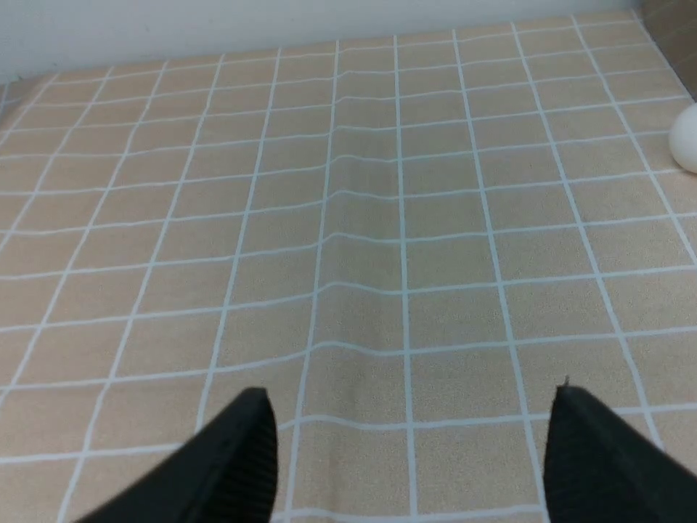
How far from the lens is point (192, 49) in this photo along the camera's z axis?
0.590 meters

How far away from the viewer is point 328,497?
0.837 ft

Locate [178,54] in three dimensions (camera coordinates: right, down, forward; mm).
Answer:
(-148, -181, 593)

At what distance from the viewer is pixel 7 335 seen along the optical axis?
351 millimetres

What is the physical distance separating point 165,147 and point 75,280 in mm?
133

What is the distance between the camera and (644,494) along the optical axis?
78mm

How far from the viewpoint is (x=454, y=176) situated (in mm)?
399

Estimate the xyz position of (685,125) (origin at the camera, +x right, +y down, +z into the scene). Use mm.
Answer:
(185, -75, 350)

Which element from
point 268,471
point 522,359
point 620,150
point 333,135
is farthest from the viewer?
point 333,135

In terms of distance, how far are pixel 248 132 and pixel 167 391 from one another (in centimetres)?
22.2

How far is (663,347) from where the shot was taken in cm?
28.2

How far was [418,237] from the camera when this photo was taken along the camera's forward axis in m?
0.362

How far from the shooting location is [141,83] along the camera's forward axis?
1.802ft

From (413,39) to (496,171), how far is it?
0.657ft

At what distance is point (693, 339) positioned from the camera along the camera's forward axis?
0.283 meters

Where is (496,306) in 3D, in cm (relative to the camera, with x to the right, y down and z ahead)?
(7.2, 2.2, 31.5)

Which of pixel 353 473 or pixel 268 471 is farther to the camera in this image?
pixel 353 473

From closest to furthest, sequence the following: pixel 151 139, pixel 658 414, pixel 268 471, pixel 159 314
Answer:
pixel 268 471 → pixel 658 414 → pixel 159 314 → pixel 151 139

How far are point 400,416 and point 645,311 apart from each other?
127 millimetres

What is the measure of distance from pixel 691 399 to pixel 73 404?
0.270 metres

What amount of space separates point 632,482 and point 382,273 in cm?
26.4

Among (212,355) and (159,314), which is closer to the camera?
(212,355)

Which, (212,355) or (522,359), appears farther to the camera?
(212,355)
